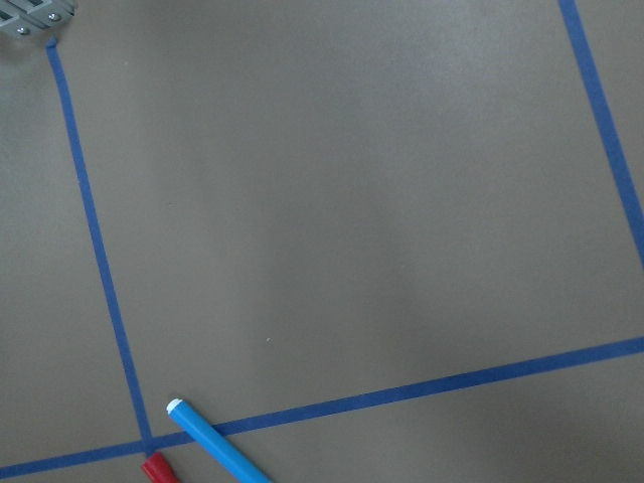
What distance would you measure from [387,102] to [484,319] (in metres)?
0.171

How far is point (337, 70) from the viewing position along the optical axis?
0.352m

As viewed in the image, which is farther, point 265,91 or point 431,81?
point 265,91

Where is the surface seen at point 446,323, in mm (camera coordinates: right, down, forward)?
(88, 59, 330)

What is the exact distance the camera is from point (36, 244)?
1.348 feet

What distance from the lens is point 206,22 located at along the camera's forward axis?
37.7cm

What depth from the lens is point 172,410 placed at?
1.190ft

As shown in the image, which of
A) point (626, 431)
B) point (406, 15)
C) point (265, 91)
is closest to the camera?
point (626, 431)

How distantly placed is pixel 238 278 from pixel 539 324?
221 millimetres

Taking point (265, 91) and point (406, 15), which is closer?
point (406, 15)

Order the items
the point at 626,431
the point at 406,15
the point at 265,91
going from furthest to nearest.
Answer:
the point at 265,91
the point at 406,15
the point at 626,431

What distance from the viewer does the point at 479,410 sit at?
1.062ft

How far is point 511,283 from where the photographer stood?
0.320 m

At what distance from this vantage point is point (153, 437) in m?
0.381

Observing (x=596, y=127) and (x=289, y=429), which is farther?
(x=289, y=429)

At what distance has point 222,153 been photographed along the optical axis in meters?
0.372

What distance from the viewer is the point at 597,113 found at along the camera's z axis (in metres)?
0.310

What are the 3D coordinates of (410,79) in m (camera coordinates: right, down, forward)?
(0.064, -0.117, 0.339)

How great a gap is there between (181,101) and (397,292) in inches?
9.15

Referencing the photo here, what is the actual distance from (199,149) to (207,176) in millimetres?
24

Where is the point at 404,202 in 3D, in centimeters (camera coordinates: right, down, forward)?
(6.0, -2.7, 33.8)

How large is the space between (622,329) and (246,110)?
0.311m

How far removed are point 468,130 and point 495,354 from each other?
15.8cm
